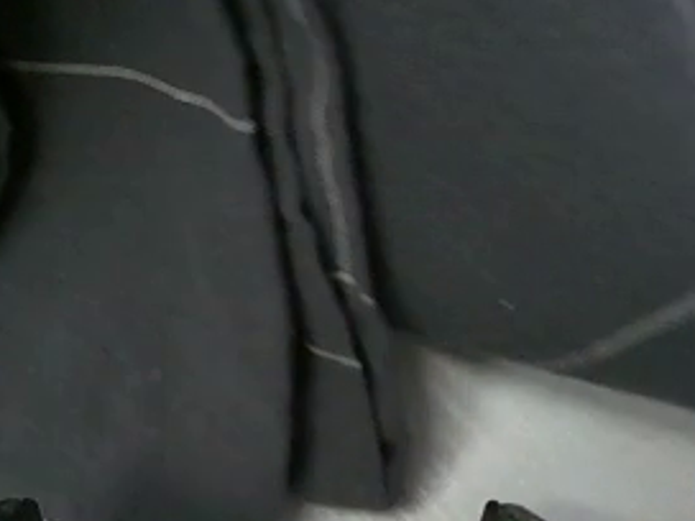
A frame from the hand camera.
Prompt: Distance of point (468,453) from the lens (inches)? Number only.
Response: 6.2

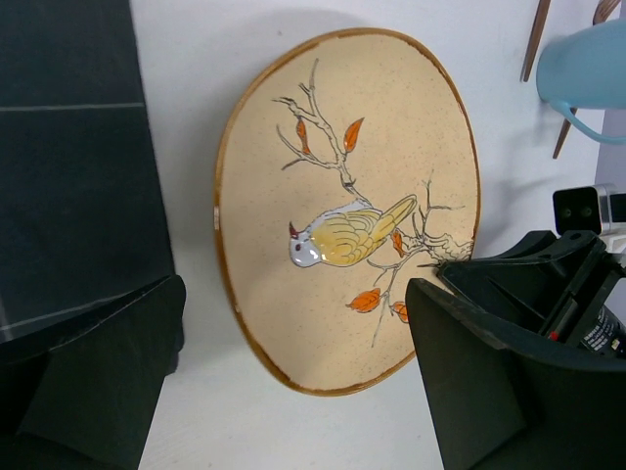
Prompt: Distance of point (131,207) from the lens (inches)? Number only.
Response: 7.1

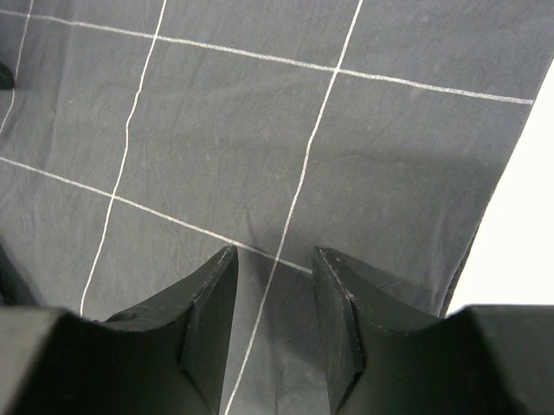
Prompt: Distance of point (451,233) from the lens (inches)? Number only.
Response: 5.3

